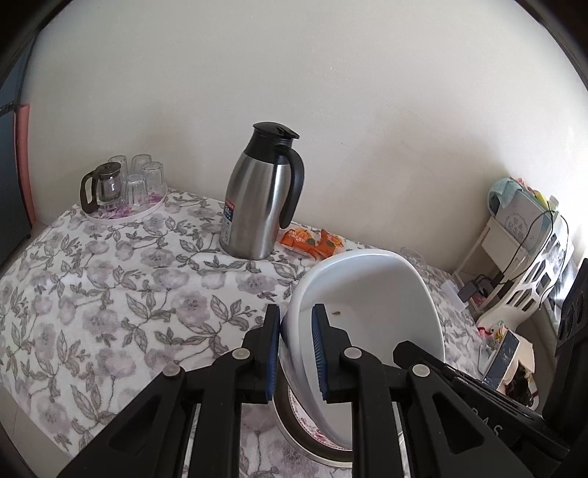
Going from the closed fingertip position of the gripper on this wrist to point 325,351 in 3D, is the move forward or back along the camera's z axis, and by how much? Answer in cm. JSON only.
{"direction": "back", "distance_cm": 5.0}

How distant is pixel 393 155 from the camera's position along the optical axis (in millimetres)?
539

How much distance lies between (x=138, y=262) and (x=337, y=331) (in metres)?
0.425

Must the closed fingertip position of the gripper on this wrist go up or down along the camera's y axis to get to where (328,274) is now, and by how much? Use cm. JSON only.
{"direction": "up", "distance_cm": 2.2}

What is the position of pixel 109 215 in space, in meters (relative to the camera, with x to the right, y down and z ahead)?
(-0.446, -0.091, 0.410)

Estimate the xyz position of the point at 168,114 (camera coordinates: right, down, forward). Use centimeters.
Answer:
(-35.6, -39.5, 48.1)

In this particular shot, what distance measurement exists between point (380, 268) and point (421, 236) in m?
0.667

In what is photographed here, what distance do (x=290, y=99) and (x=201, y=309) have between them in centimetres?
51.3

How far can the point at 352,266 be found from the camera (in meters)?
0.136

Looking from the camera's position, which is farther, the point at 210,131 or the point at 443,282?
the point at 443,282

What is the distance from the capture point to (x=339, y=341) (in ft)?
0.284

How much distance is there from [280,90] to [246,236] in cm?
37.8

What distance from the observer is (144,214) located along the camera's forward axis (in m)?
0.466

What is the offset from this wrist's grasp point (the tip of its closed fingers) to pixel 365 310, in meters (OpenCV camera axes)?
(0.055, 0.009, 0.032)

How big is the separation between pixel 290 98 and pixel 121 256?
53.1 cm

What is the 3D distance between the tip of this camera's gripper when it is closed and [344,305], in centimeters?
5.4

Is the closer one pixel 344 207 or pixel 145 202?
pixel 145 202

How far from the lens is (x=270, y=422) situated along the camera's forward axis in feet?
0.787

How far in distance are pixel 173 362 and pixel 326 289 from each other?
0.851 feet

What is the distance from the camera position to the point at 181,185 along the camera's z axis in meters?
0.612

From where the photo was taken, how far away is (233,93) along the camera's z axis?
1.507 feet

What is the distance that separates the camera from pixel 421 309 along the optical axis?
135 millimetres

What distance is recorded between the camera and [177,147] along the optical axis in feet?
1.779

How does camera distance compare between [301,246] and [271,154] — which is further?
[301,246]

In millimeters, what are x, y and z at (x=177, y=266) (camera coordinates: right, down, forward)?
(-218, 26, 386)
